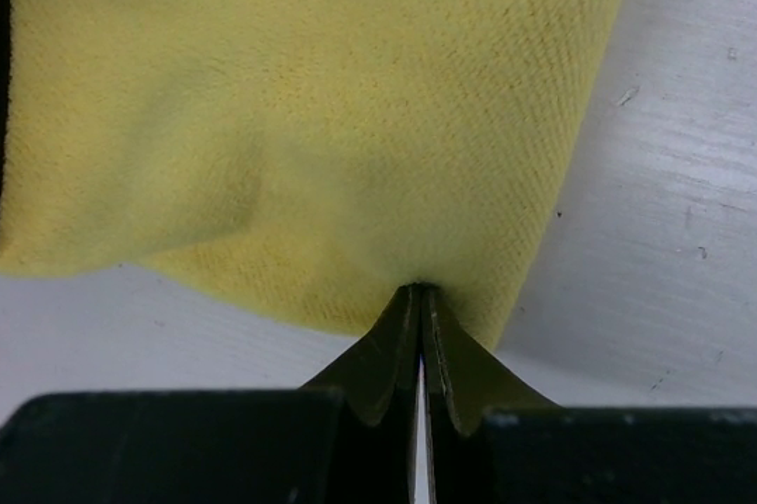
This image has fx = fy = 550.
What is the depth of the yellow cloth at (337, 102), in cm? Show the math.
Real size ≈ 13.9 cm
Edge pixels: (12, 84), (580, 117)
Size in pixels = √((580 - 12)² + (117 - 84)²) = 569 px
Depth = focal length × real size / size in pixels = 550 × 13.9 / 569 = 13.4 cm
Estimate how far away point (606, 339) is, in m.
0.148
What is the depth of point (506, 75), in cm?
11.7
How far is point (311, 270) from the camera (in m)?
0.153
